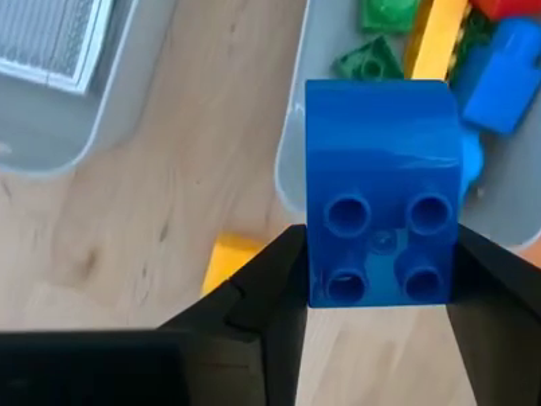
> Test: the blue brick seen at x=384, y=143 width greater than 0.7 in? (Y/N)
Y
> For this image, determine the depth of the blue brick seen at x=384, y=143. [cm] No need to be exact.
9
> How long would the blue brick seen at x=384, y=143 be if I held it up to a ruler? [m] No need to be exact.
0.05
